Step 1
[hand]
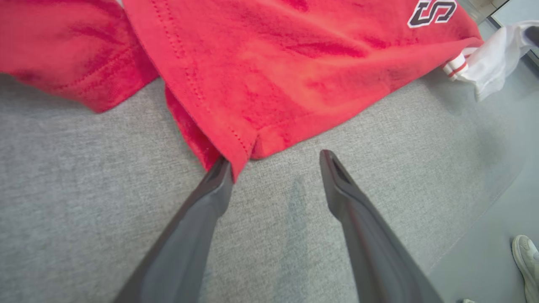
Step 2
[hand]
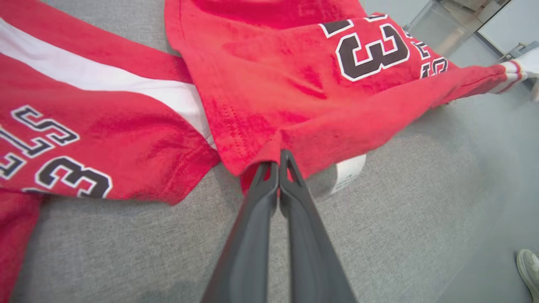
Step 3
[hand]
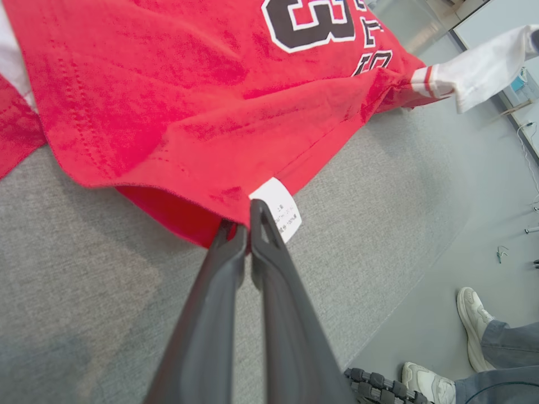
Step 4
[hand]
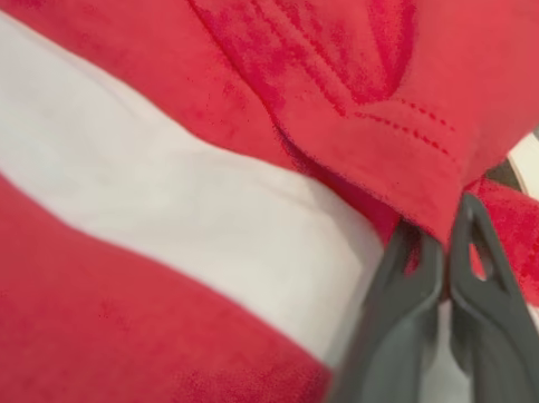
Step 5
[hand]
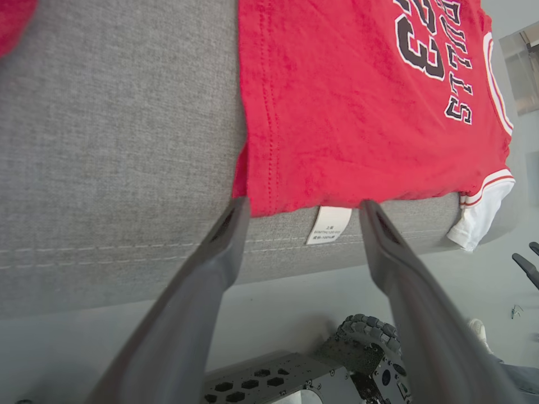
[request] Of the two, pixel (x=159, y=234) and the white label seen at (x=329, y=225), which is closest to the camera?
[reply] pixel (x=159, y=234)
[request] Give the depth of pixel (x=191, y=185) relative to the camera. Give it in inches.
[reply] 4.9 inches
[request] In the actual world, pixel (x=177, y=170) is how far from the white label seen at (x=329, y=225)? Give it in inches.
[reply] 4.0 inches
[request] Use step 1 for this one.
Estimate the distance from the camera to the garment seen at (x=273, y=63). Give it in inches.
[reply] 4.9 inches
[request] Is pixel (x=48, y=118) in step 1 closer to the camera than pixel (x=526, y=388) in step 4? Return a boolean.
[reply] false
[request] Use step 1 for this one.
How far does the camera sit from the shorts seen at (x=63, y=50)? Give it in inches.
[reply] 3.1 inches
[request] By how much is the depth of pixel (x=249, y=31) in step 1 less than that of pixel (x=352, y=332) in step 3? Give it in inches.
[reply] 3.5 inches
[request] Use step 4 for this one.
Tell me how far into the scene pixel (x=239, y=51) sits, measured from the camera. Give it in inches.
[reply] 5.1 inches
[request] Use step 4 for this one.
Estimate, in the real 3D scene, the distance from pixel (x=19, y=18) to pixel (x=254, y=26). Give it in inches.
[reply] 1.8 inches
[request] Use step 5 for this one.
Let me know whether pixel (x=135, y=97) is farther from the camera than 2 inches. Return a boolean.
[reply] true
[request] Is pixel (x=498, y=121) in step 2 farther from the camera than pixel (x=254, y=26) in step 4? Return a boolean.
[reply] true
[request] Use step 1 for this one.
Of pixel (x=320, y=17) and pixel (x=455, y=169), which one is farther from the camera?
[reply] pixel (x=455, y=169)
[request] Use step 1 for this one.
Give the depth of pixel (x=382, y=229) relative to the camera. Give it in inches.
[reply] 2.4 inches
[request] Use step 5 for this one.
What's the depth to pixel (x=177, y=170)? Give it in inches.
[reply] 4.8 inches
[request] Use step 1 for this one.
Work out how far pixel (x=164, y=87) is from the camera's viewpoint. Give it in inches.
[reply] 4.3 inches
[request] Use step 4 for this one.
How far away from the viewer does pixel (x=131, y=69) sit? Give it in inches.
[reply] 4.9 inches
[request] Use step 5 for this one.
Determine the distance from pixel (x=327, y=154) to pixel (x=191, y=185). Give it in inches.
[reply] 3.3 inches
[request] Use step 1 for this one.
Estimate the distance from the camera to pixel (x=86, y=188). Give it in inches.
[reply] 3.3 inches
